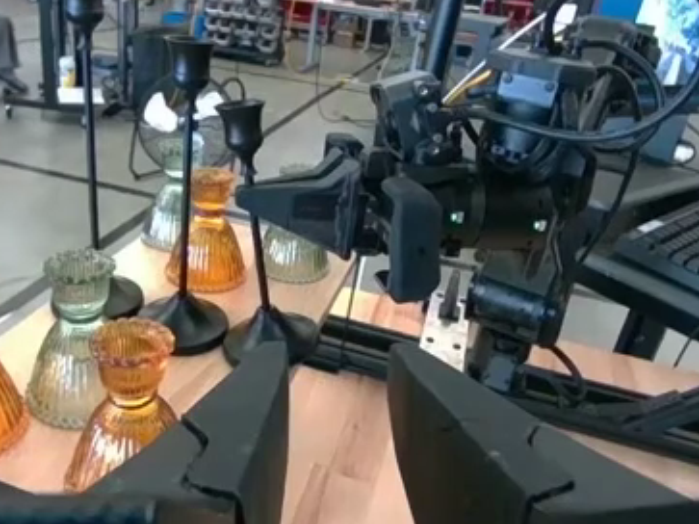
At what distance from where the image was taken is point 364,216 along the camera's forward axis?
38.3 centimetres

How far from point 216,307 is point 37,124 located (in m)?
4.016

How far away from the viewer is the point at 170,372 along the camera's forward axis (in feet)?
1.326

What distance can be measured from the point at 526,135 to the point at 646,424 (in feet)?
1.265

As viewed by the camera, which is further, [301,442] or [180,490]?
[301,442]

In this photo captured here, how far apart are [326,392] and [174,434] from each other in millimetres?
588

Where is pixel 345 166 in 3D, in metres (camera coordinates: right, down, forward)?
(-0.004, -0.061, 0.399)

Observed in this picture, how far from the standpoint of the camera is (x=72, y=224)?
2747 mm

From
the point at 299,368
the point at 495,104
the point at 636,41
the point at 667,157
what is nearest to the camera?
the point at 495,104

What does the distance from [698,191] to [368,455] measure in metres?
0.801

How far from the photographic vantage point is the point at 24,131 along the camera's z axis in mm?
3722

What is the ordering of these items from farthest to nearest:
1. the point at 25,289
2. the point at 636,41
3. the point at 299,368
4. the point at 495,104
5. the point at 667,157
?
the point at 25,289 → the point at 667,157 → the point at 299,368 → the point at 636,41 → the point at 495,104

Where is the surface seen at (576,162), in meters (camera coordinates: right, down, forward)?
(0.147, -0.065, 0.424)

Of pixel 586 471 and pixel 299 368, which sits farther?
pixel 299 368

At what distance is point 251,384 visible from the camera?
8.5 cm

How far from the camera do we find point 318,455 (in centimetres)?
56.3

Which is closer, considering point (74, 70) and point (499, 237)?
point (499, 237)

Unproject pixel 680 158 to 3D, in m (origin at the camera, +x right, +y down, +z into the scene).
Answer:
(0.562, -0.176, 1.125)

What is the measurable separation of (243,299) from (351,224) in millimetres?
161

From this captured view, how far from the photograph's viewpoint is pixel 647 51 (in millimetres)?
562

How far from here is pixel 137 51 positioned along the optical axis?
160.22 inches

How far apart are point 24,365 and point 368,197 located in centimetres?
24.6

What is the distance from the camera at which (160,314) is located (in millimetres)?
440
